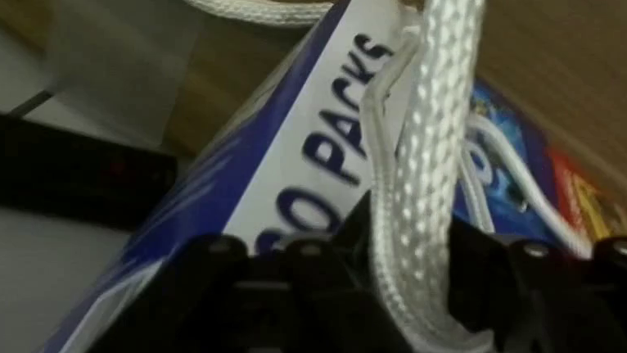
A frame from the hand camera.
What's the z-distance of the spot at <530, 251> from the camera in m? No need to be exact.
0.12 metres
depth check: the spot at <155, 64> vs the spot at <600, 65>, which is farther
The spot at <155, 64>
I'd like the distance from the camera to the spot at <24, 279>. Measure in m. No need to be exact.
0.31 metres
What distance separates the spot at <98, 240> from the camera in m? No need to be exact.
0.35 metres
